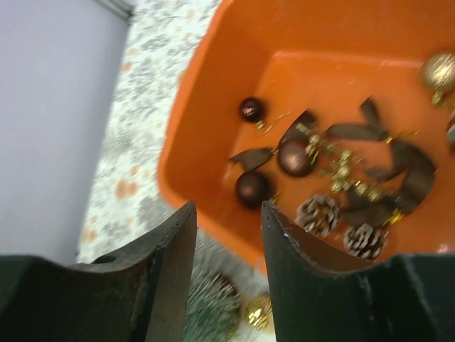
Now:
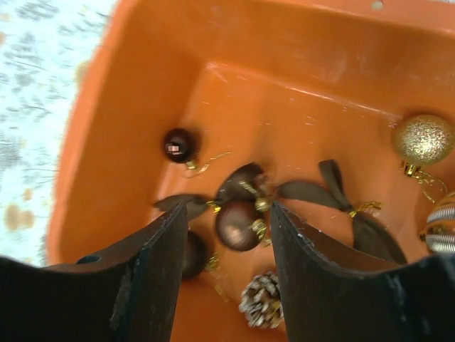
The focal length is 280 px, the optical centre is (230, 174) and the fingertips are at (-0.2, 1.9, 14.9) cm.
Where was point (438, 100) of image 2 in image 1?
[449, 34]
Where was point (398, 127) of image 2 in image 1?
[423, 66]
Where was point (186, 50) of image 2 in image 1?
[259, 42]
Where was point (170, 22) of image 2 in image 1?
[249, 20]
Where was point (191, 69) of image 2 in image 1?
[262, 57]
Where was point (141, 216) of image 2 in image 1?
[218, 169]
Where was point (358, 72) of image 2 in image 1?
[384, 27]
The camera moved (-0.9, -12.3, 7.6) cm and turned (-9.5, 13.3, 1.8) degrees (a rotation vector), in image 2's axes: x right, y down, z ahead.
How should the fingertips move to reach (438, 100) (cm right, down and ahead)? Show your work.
Match in image 1: (449, 34)
Lens distortion: small
With the camera's turn undone = (449, 34) rotated by (9.5, -13.3, -1.8) degrees = (369, -10)
Disparity in y = -10 - 100 = -110 px
Pixels from centre = -10 - 174 = -184 px
Depth = (focal length * move down - pixels from centre * move ahead) / disparity = (280 * (-12.3) - (-184) * 7.6) / (-110) = (-3444 - (-1398.4)) / (-110) = -2045.6 / (-110) = 18.6 cm
Right of the camera: about 14.1 cm
Down from the camera: about -5.0 cm
From the fingertips = (right, down, depth) - fingertips = (14.1, -5.0, 18.6) - (-0.2, 1.9, 14.9) = (14.3, -6.9, 3.7) cm
Between the fingers? no
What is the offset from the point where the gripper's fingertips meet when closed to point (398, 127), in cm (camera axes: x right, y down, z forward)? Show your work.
Match in image 1: (423, 66)
Lens distortion: small
With the camera's turn undone = (423, 66) rotated by (9.5, -13.3, -1.8) degrees = (346, 21)
Disparity in y = 21 - 127 = -106 px
Pixels from centre = 21 - 174 = -153 px
Depth = (focal length * move down - pixels from centre * move ahead) / disparity = (280 * (-12.3) - (-153) * 7.6) / (-106) = (-3444 - (-1162.8)) / (-106) = -2281.2 / (-106) = 21.5 cm
Right of the camera: about 13.1 cm
Down from the camera: about -3.6 cm
From the fingertips = (right, down, depth) - fingertips = (13.1, -3.6, 21.5) - (-0.2, 1.9, 14.9) = (13.3, -5.5, 6.6) cm
Between the fingers? no
